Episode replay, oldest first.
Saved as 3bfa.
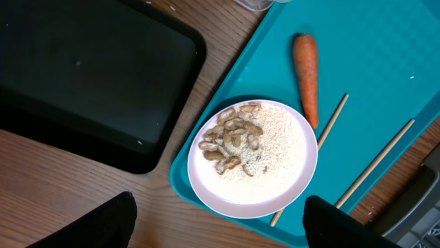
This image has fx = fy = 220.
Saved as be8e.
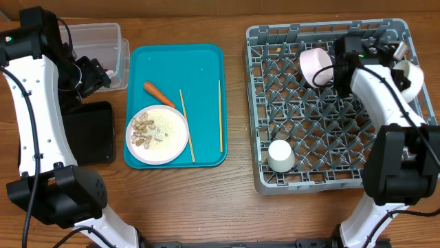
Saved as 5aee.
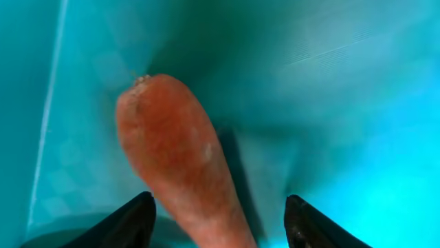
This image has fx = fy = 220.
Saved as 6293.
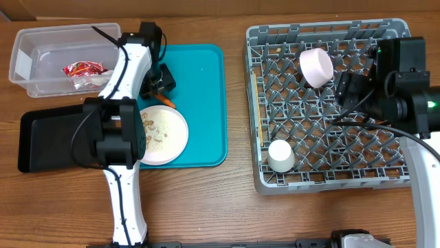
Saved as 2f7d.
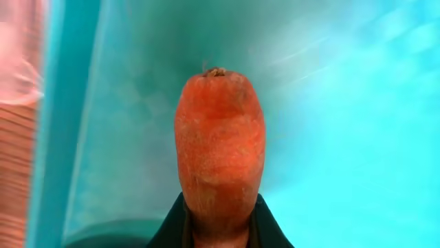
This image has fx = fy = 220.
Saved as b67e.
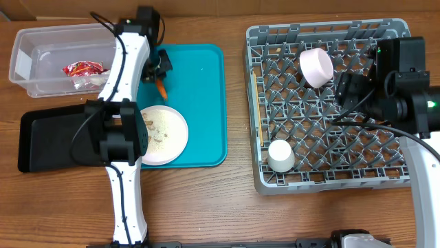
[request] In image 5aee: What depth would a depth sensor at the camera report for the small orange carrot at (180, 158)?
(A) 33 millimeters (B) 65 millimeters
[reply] B
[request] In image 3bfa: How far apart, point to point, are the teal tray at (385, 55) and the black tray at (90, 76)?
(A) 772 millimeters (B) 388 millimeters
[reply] B
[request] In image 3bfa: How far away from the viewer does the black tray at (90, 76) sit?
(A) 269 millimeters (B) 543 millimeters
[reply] A
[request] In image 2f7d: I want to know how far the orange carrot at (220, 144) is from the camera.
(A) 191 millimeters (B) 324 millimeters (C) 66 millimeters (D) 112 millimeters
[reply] C
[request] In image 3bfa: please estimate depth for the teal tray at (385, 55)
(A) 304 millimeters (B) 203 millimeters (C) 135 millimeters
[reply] A
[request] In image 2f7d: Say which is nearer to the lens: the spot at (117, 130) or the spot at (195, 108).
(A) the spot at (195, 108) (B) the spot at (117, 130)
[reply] A
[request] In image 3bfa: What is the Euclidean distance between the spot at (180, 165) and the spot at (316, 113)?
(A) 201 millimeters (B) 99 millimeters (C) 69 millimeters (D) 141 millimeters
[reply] A
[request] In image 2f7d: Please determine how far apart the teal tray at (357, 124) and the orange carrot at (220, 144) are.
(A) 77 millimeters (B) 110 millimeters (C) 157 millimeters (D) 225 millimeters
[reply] B
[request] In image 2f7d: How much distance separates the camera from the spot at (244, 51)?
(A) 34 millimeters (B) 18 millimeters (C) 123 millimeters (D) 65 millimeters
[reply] C
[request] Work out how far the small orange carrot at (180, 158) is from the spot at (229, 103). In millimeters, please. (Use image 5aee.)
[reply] 31 millimeters
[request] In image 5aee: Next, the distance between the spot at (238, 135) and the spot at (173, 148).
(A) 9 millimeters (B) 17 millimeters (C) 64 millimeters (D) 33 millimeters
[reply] D
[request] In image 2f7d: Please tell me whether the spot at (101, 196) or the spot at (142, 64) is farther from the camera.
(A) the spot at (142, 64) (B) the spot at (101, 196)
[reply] B
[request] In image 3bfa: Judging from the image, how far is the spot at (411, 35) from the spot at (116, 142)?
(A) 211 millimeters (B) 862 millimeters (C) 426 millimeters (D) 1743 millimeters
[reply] C
